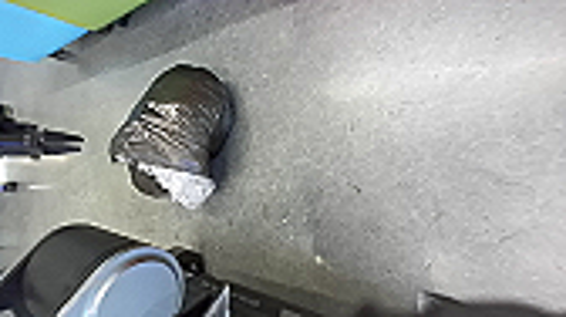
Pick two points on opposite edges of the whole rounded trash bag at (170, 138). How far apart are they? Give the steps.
Physical size ≈ 36.1 cm
Endpoints: (153, 192), (195, 67)
Apparent size = √((195 − 153)² + (192 − 67)²) = 132 px
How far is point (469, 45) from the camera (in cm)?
52.6
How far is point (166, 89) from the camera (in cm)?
70.9
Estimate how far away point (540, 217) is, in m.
0.458
